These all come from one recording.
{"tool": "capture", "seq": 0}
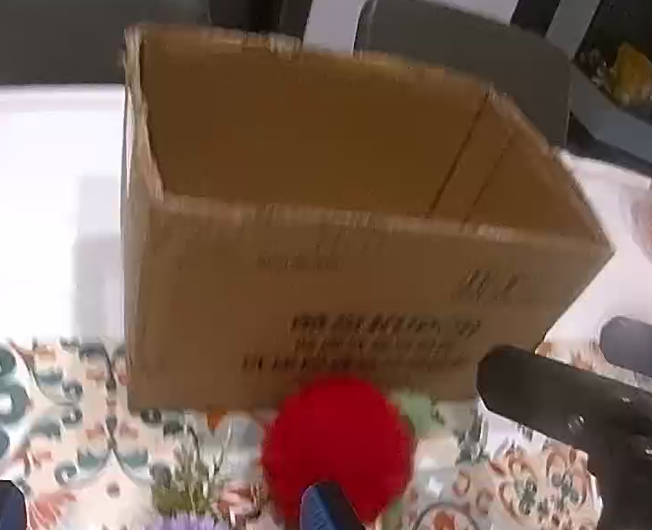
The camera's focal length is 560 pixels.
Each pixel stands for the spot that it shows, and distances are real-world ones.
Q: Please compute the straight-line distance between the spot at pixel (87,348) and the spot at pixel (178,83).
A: Around 6.4 inches.
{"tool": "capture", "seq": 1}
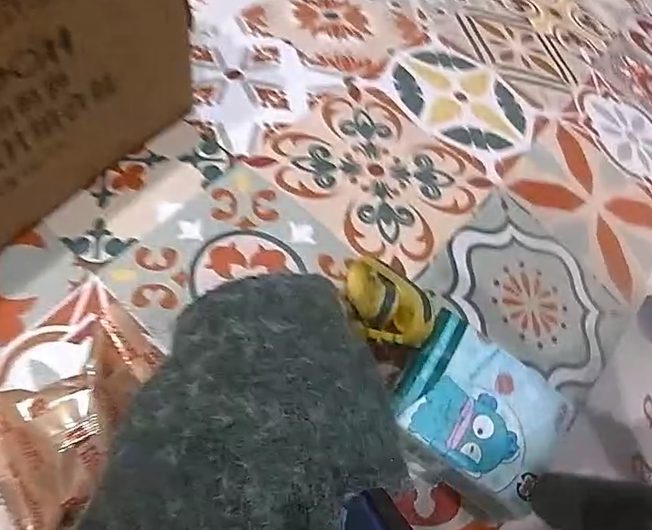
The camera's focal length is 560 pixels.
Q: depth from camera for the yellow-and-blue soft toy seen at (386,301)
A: Around 8.0 inches.
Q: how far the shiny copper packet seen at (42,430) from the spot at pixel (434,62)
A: Around 12.1 inches.
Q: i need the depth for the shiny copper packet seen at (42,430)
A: Around 6.4 inches.
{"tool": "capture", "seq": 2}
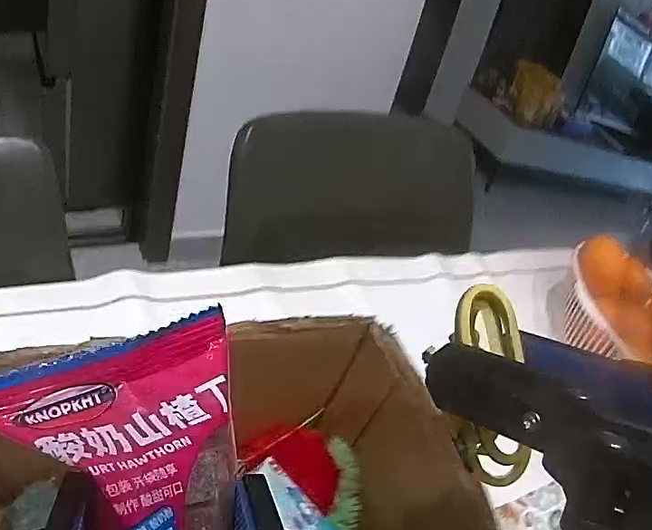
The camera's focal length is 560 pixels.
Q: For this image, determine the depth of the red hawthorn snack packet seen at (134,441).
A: Around 3.9 inches.
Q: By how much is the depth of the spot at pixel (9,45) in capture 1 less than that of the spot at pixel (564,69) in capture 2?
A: 107.4 inches.
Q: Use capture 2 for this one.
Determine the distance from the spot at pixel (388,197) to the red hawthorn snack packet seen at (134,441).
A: Around 23.5 inches.
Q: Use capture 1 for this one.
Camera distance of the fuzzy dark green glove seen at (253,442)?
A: Around 6.1 inches.
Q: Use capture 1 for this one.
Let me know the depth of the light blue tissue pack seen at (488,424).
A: Around 7.7 inches.
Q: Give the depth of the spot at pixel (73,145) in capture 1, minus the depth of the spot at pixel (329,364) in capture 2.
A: -3.7 inches.
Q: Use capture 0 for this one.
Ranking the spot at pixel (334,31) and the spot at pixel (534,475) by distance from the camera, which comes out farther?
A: The spot at pixel (334,31).
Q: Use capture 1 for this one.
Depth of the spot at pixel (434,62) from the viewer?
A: Around 13.4 inches.
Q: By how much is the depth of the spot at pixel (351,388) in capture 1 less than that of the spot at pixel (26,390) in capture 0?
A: 3.7 inches.
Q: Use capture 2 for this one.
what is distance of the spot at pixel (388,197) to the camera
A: Around 26.6 inches.
